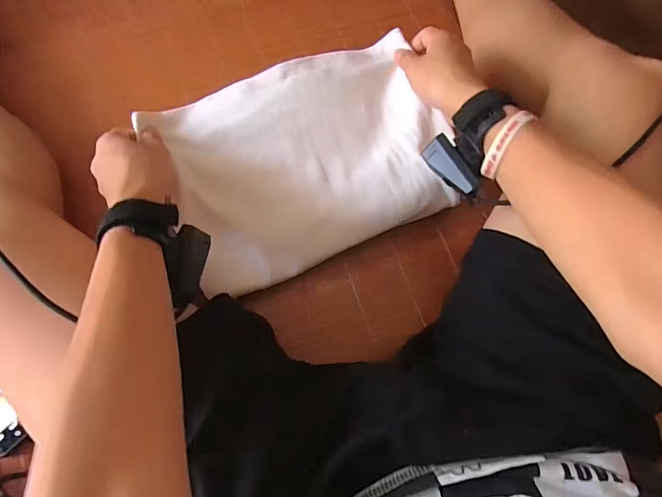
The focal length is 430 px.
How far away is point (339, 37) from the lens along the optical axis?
652 mm

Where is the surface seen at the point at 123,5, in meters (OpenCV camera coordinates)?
(-0.331, -0.388, 0.694)

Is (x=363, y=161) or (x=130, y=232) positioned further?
(x=363, y=161)

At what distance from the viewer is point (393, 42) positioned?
51.6 centimetres

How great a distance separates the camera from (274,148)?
0.49 m

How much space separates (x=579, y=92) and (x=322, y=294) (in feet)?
1.14

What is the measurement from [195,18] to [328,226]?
1.454ft

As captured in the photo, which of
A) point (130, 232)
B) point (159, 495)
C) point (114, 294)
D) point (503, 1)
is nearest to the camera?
point (159, 495)

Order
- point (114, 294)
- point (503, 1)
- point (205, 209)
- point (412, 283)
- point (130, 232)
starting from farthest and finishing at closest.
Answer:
point (503, 1), point (412, 283), point (205, 209), point (130, 232), point (114, 294)

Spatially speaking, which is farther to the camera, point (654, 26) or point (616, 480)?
point (654, 26)

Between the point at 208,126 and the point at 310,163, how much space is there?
4.74 inches

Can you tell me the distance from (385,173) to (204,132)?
20.6cm

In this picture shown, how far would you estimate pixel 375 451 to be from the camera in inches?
11.40

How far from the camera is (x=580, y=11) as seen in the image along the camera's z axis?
1.65 m

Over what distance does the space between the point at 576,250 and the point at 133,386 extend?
0.982ft

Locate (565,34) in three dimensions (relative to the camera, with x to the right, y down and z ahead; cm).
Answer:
(26.6, -24.3, 49.3)

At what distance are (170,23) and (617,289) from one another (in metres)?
0.70

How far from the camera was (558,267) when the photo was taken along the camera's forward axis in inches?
12.69

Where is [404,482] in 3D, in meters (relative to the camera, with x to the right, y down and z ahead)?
(0.047, 0.152, 0.282)

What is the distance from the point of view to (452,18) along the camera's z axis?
662mm

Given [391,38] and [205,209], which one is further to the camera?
[391,38]

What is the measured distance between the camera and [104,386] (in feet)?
0.80

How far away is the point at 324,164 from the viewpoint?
0.49 meters
